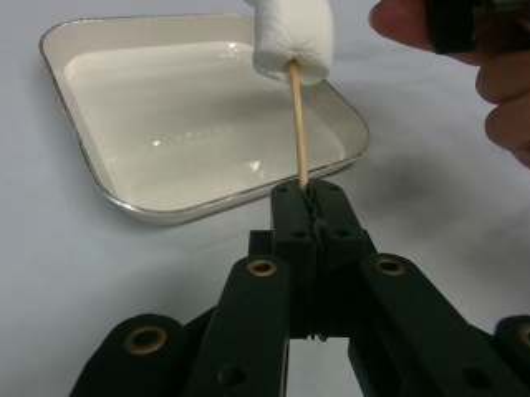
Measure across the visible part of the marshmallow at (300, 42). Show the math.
True size ≈ 2.9 cm
Edges: (255, 42), (333, 42)
Apparent size = 333 − 255 = 78 px
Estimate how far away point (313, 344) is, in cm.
14.4
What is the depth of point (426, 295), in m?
0.064
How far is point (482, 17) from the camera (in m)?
0.155
